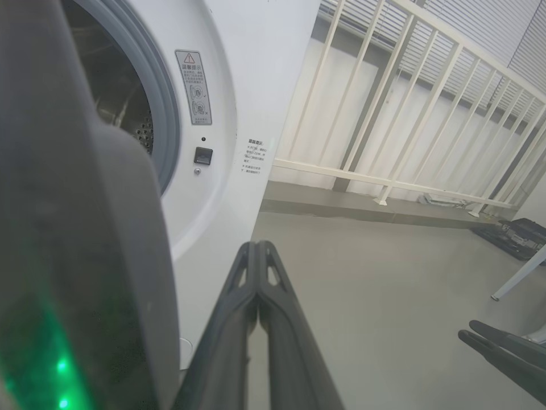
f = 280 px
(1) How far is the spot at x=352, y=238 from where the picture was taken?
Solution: 51.7 in
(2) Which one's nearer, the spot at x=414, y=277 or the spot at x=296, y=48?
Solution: the spot at x=296, y=48
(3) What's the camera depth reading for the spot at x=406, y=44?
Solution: 39.9 in
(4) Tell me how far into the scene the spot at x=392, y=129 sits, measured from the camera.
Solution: 48.9 in
